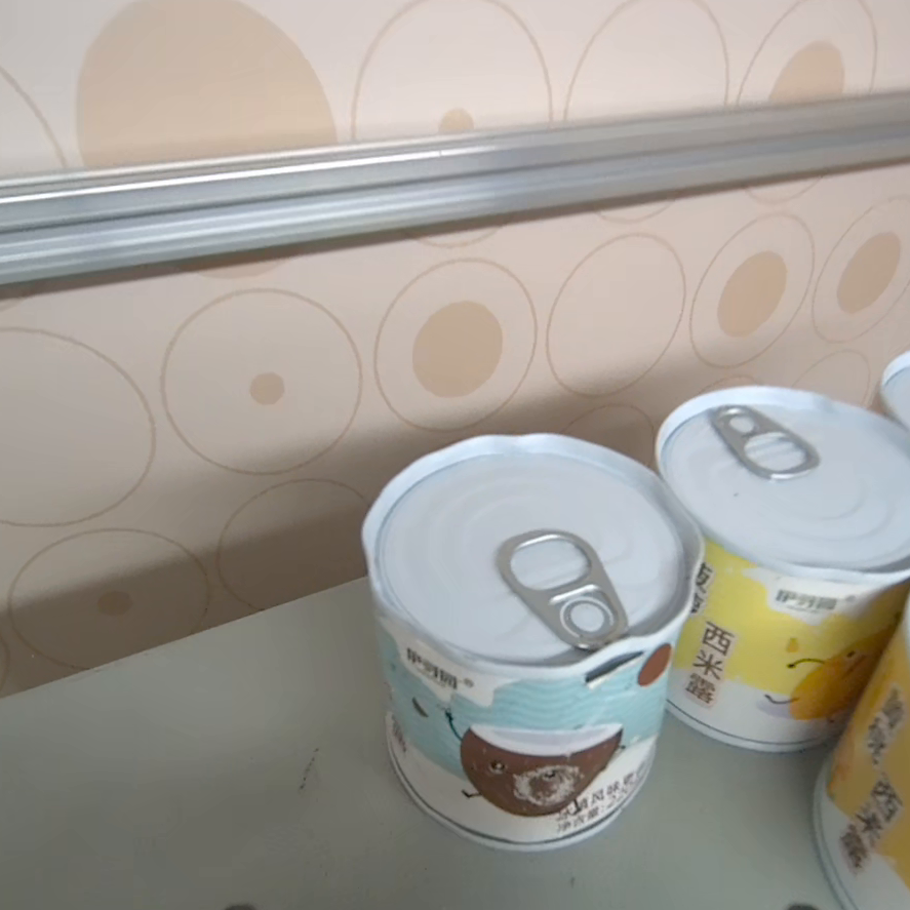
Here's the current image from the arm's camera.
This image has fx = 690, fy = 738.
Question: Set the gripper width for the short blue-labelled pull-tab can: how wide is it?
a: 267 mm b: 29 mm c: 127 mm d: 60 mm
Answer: d

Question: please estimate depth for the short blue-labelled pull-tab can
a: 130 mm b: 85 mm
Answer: a

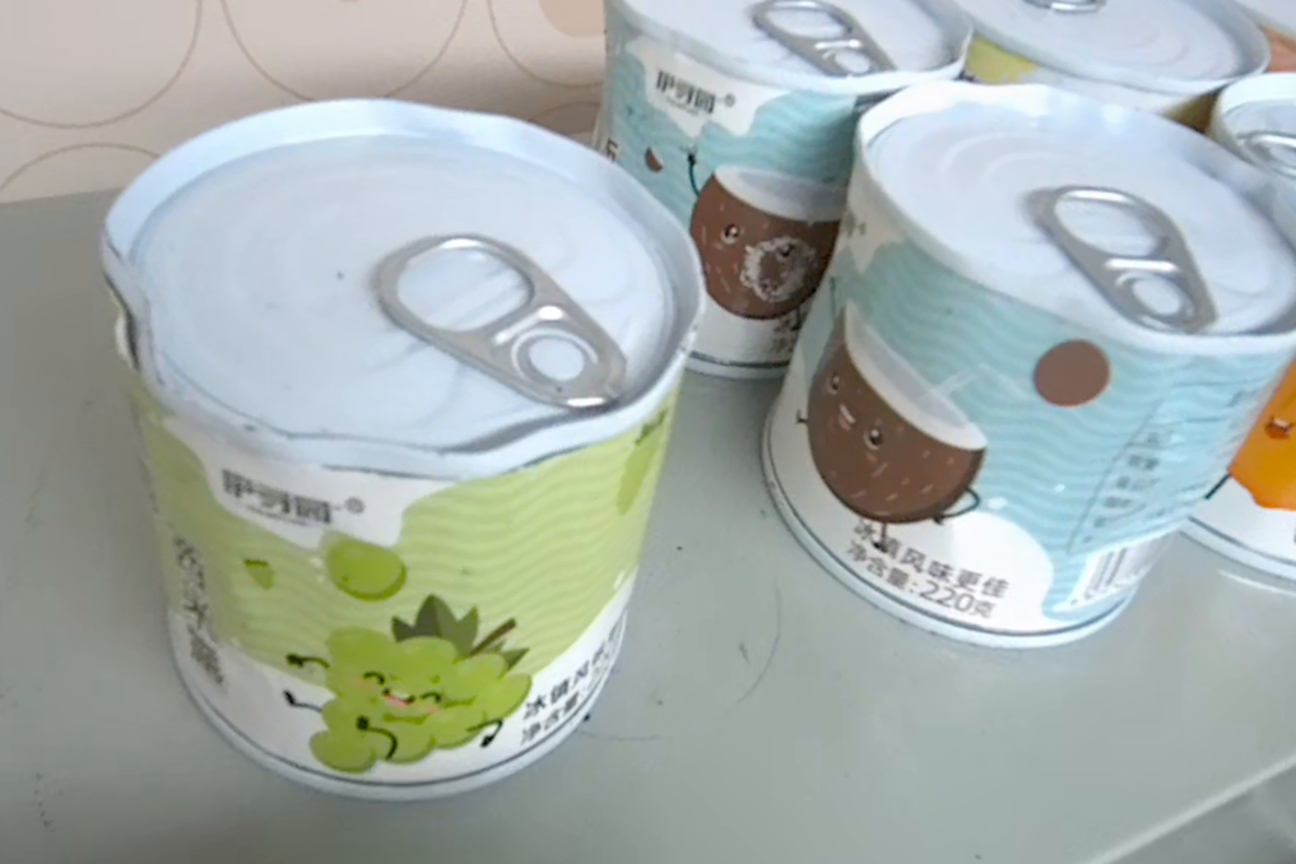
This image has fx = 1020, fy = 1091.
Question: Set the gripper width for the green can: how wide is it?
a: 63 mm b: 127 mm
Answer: a

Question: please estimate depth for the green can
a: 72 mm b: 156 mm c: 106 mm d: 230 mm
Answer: c

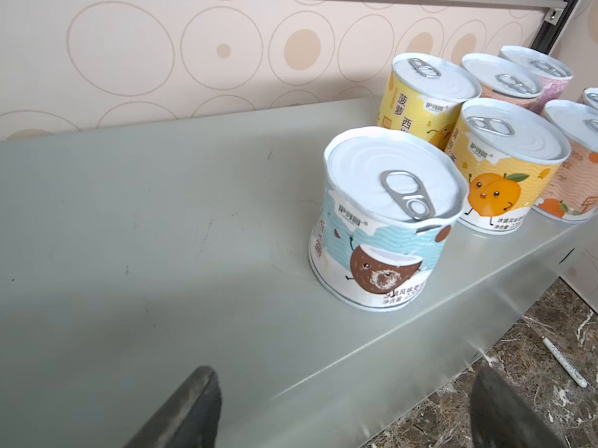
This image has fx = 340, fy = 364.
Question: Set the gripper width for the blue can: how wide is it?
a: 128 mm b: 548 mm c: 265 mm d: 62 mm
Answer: d

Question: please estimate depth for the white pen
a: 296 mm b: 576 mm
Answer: b

